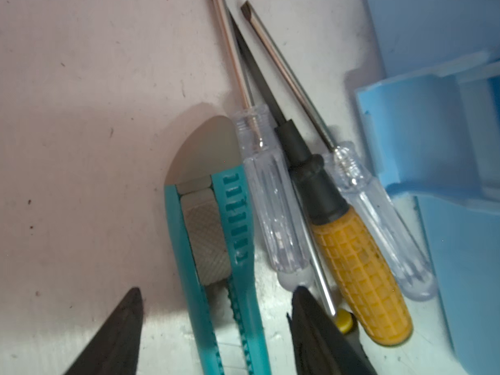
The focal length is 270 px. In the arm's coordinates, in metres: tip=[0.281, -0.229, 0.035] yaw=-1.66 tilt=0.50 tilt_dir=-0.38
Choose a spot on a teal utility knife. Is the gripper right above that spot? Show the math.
Teal utility knife: pixel (214, 231)
Spot straight below the gripper: (206, 288)
Gap right in the image ≈ 0.002 m
Gap up in the image ≈ 0.021 m
Image right, in the arm's axes = (cos(yaw), sin(yaw)) = (cos(-1.66), sin(-1.66)) = (-0.089, -0.996)
Image up, in the arm's axes = (-sin(yaw), cos(yaw)) = (0.996, -0.089)
Move = gap right · image right + gap up · image up = 0.002 · (-0.089, -0.996) + 0.021 · (0.996, -0.089) = (0.021, -0.004) m
Target = tip + move = (0.281, -0.229) + (0.021, -0.004) = (0.302, -0.233) m
Length of the move = √(0.021² + (-0.004)²) = 0.021 m
Lined up (within 0.02 m)? 0.021 ≥ 0.02, so no
